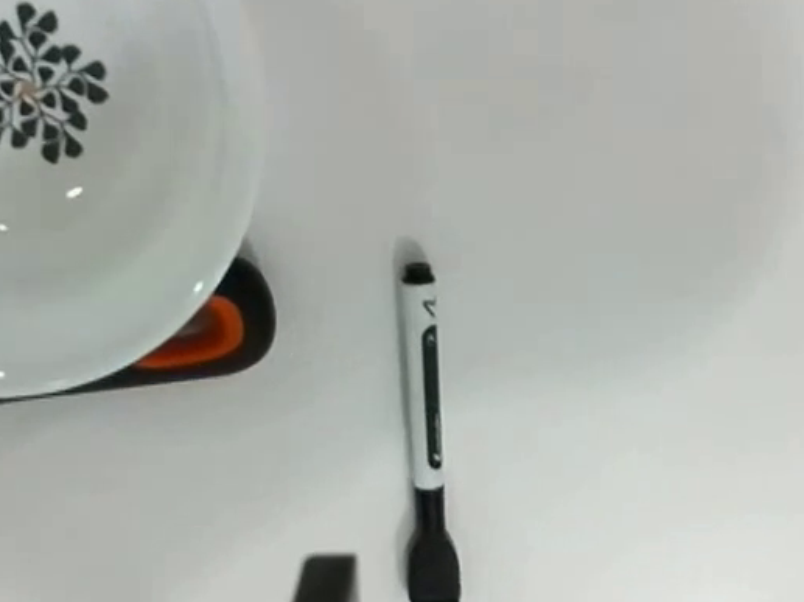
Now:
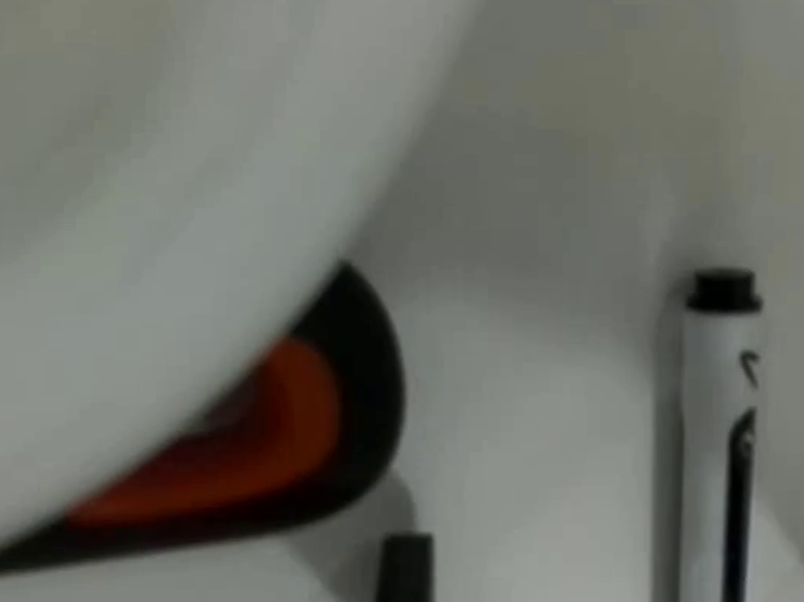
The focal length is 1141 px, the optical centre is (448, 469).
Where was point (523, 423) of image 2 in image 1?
[334, 328]
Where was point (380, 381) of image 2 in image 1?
[261, 313]
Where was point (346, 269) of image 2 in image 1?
[246, 265]
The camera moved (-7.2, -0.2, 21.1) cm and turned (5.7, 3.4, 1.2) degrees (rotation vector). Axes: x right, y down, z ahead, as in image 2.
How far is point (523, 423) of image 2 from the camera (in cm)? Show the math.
Match in image 1: (334, 328)
Lens distortion: small
Without the rotation = (334, 328) rotated by (-5.7, -3.4, -1.2) degrees = (264, 445)
Disparity in x = 264 - 523 = -259 px
Pixels from centre = 264 - 448 = -184 px
Depth = (focal length * move right - pixels from centre * move ahead) / disparity = (1141 * (-7.2) - (-184) * 21.1) / (-259) = (-8215.2 - (-3882.4)) / (-259) = -4332.8 / (-259) = 16.7 cm
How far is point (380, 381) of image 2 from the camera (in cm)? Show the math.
Match in image 1: (261, 313)
Lens distortion: small
Without the rotation = (261, 313) rotated by (-5.7, -3.4, -1.2) degrees = (190, 431)
Disparity in x = 190 - 380 = -190 px
Pixels from centre = 190 - 448 = -258 px
Depth = (focal length * move right - pixels from centre * move ahead) / disparity = (1141 * (-7.2) - (-258) * 21.1) / (-190) = (-8215.2 - (-5443.8)) / (-190) = -2771.4 / (-190) = 14.6 cm
